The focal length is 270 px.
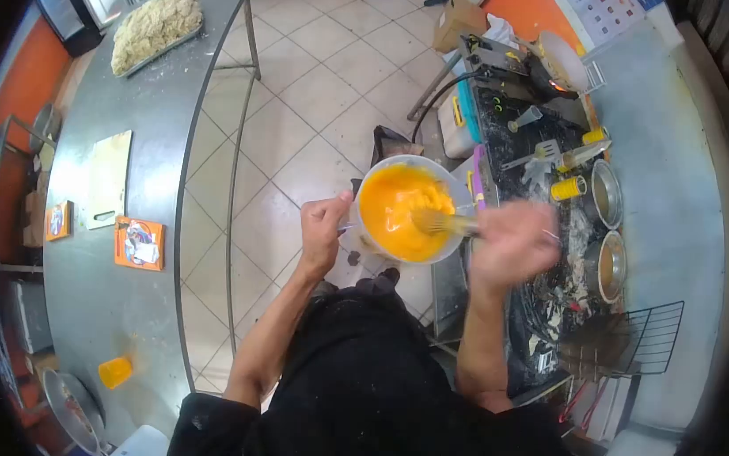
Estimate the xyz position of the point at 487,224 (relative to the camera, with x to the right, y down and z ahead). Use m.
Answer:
(0.130, -0.003, 0.269)

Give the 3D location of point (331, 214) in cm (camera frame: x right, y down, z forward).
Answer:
(-4.1, -1.6, 33.2)

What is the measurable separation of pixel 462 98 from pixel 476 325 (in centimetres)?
116.5

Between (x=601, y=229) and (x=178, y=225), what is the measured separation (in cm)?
158.8

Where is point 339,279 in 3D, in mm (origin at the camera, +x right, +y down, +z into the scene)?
(-143, 289, 1526)

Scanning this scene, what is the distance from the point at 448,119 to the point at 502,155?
62.7 centimetres

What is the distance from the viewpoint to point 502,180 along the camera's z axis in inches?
31.56

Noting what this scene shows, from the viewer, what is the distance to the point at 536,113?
718 mm

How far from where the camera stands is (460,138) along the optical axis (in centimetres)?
127.0

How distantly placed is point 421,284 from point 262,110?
1.370m

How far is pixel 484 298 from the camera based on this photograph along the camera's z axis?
0.270 m

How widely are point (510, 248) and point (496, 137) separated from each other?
0.747 meters

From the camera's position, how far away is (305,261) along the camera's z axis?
35.4cm

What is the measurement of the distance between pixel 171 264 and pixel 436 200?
67.4cm

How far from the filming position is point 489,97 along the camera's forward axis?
2.752 feet

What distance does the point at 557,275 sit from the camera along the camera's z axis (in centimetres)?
81.2

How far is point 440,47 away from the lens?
175.7 cm

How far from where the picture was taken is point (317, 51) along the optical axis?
1501mm
